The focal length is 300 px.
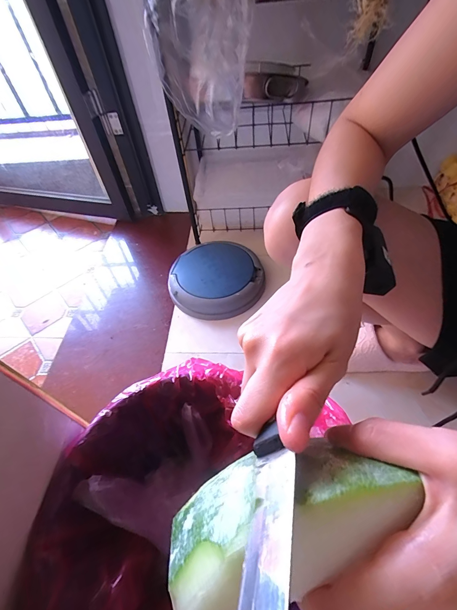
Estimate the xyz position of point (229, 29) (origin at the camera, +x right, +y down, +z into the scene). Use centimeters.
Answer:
(0.1, -41.5, 45.5)

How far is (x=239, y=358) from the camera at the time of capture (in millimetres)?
637

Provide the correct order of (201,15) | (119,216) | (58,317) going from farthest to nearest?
(119,216), (58,317), (201,15)

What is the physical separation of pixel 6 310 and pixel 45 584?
2.497 ft

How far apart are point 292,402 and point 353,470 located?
3.9 cm

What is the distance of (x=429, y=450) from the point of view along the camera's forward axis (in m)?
0.126

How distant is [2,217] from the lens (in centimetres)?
110.6

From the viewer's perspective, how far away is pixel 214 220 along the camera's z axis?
2.646ft

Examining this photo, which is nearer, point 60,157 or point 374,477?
point 374,477

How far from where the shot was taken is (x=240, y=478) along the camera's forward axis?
6.00 inches

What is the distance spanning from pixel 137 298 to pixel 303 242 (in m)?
0.589

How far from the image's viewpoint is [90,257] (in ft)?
2.989

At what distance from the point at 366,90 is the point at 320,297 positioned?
0.768ft

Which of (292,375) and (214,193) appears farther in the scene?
(214,193)

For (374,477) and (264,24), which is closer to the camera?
(374,477)

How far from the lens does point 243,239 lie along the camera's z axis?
0.860 meters

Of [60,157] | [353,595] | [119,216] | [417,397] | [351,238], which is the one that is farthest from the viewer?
[60,157]

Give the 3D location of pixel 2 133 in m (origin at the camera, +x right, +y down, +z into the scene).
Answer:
(-0.895, -0.676, 1.196)

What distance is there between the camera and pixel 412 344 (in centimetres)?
51.2

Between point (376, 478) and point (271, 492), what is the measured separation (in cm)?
4.6

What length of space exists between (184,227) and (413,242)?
28.51 inches

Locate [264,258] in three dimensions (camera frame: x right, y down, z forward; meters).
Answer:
(0.096, -0.124, 0.808)

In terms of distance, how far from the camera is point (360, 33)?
1.401 ft
